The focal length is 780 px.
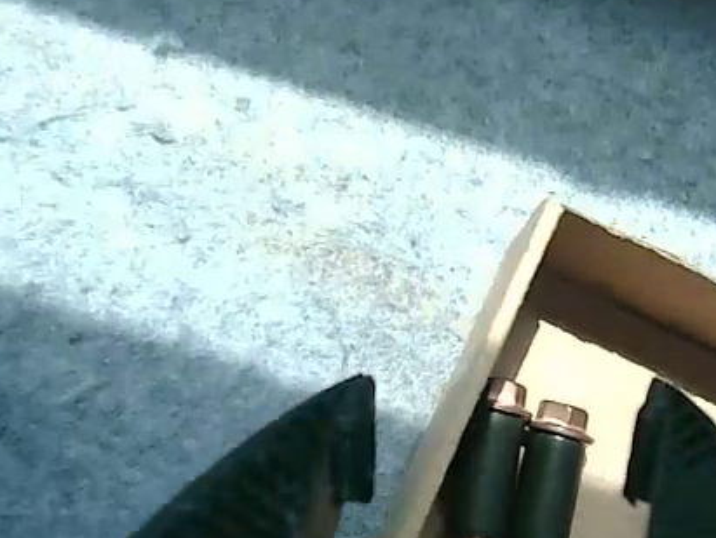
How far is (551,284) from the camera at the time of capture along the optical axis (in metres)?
0.253

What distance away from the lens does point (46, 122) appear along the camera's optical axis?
0.853 feet

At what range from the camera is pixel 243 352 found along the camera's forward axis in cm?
24.5

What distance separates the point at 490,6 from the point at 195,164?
0.387ft

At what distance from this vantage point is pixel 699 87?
274mm

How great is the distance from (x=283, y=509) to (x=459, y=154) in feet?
0.604

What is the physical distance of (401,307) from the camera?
0.822 feet

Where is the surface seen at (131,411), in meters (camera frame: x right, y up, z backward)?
(-0.066, -0.042, -0.240)

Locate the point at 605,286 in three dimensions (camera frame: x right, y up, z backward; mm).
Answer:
(79, -6, -244)

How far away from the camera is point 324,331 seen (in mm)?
248

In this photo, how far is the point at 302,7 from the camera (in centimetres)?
27.4

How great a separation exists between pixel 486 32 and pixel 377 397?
0.440 feet

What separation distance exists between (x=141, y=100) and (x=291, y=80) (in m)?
0.048

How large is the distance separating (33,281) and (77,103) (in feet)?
0.193

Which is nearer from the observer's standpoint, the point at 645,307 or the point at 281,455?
the point at 281,455

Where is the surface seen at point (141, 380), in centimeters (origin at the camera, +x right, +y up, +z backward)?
(-6.4, -3.3, -24.2)

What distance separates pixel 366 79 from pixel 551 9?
0.074 meters

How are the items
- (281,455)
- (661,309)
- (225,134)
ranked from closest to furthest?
(281,455), (661,309), (225,134)

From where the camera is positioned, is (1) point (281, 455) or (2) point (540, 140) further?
(2) point (540, 140)

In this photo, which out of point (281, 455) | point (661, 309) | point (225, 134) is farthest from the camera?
point (225, 134)

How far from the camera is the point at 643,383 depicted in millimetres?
247

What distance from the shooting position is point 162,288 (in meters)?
0.249

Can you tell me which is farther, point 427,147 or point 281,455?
point 427,147
